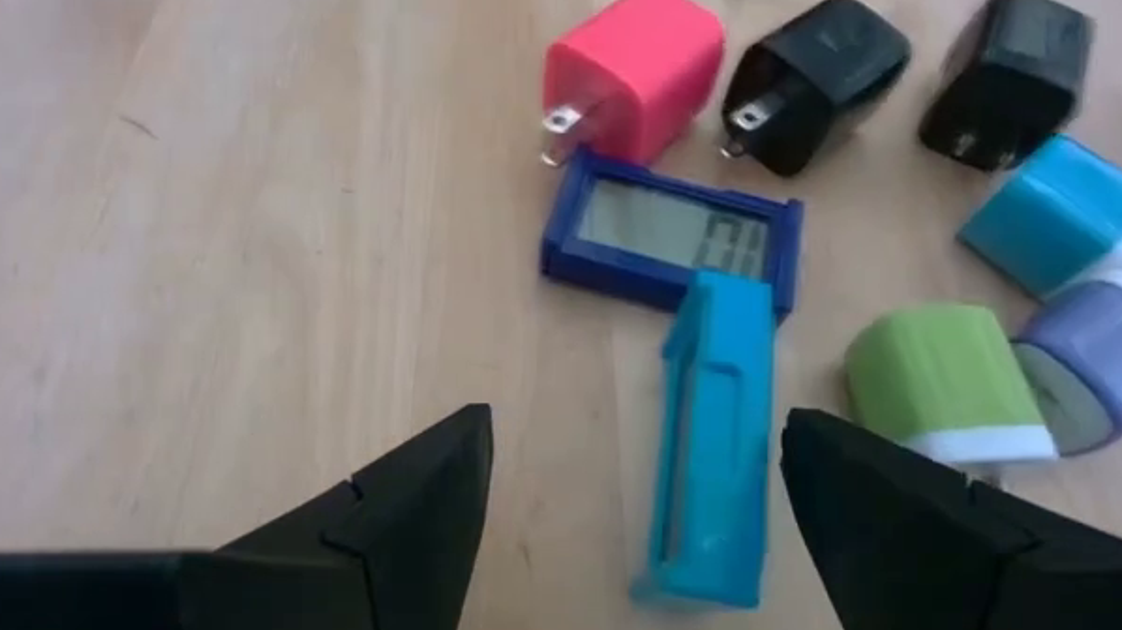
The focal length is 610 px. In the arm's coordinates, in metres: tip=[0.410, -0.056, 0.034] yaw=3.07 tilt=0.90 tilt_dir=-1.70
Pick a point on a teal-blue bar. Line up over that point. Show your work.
Teal-blue bar: at (712, 443)
Going straight down, the gripper lands at: (613, 482)
Offset right in the picture ~ 0.014 m
Offset up in the picture ~ -0.002 m
Picture right, in the arm's axes = (cos(yaw), sin(yaw)) = (cos(3.07), sin(3.07)) = (-0.997, 0.072)
Picture up, in the arm's axes = (-sin(yaw), cos(yaw)) = (-0.072, -0.997)
Move = offset right * picture right + offset up * picture up = 0.014 * (-0.997, 0.072) + (-0.002) * (-0.072, -0.997) = (-0.014, 0.003) m
Goal = tip + move = (0.410, -0.056) + (-0.014, 0.003) = (0.396, -0.053) m
Distance to move = sqrt((-0.014)**2 + 0.003**2) = 0.014 m
Lined up before moving (within 0.02 m)? 0.014 < 0.02, so yes
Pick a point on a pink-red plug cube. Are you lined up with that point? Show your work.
Pink-red plug cube: at (633, 68)
Going straight down, the gripper lands at: (613, 482)
Offset right in the picture ~ 0.002 m
Offset up in the picture ~ 0.091 m
Picture right, in the arm's axes = (cos(yaw), sin(yaw)) = (cos(3.07), sin(3.07)) = (-0.997, 0.072)
Picture up, in the arm's axes = (-sin(yaw), cos(yaw)) = (-0.072, -0.997)
Move = offset right * picture right + offset up * picture up = 0.002 * (-0.997, 0.072) + 0.091 * (-0.072, -0.997) = (-0.009, -0.091) m
Goal = tip + move = (0.410, -0.056) + (-0.009, -0.091) = (0.401, -0.147) m
Distance to move = sqrt((-0.009)**2 + (-0.091)**2) = 0.091 m
Lined up (within 0.02 m)? 0.091 >= 0.02, so no
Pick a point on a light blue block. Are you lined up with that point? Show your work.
Light blue block: at (1064, 212)
Going straight down, the gripper lands at: (613, 482)
Offset right in the picture ~ 0.109 m
Offset up in the picture ~ 0.060 m
Picture right, in the arm's axes = (cos(yaw), sin(yaw)) = (cos(3.07), sin(3.07)) = (-0.997, 0.072)
Picture up, in the arm's axes = (-sin(yaw), cos(yaw)) = (-0.072, -0.997)
Move = offset right * picture right + offset up * picture up = 0.109 * (-0.997, 0.072) + 0.060 * (-0.072, -0.997) = (-0.113, -0.052) m
Goal = tip + move = (0.410, -0.056) + (-0.113, -0.052) = (0.297, -0.108) m
Distance to move = sqrt((-0.113)**2 + (-0.052)**2) = 0.124 m
Lined up (within 0.02 m)? 0.124 >= 0.02, so no
